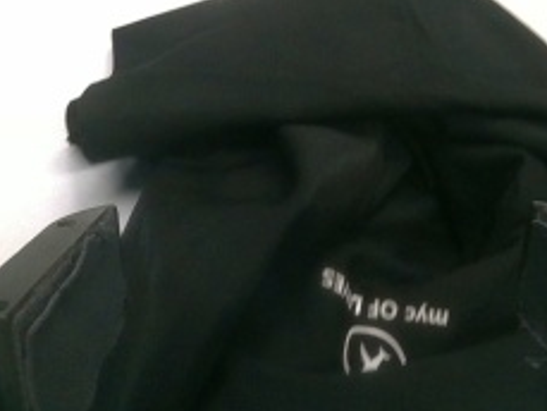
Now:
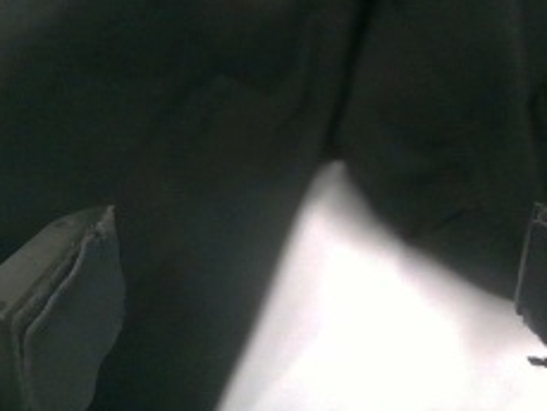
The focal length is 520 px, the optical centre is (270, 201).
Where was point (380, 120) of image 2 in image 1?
out of view
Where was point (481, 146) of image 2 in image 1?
out of view
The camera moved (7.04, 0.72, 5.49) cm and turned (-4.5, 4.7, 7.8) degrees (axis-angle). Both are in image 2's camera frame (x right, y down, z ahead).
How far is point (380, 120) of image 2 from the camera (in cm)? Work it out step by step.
Match in image 1: out of view, so can't triangulate
Depth by eye ≈ 20.2 cm
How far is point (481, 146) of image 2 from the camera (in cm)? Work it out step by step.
Match in image 1: out of view, so can't triangulate
Depth by eye ≈ 20.3 cm
